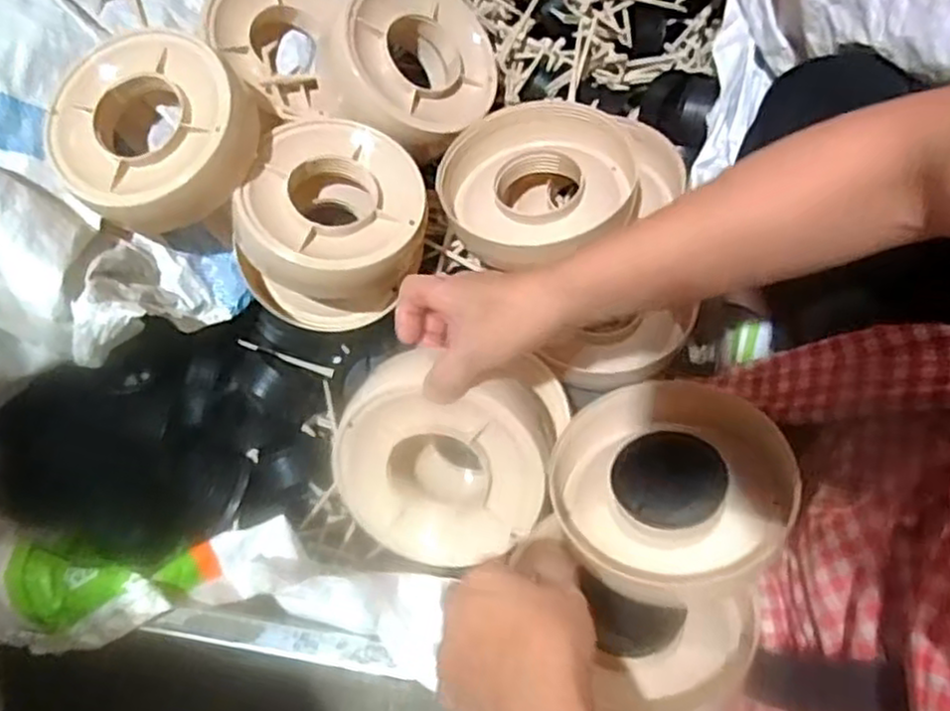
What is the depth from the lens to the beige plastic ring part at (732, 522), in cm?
50.1
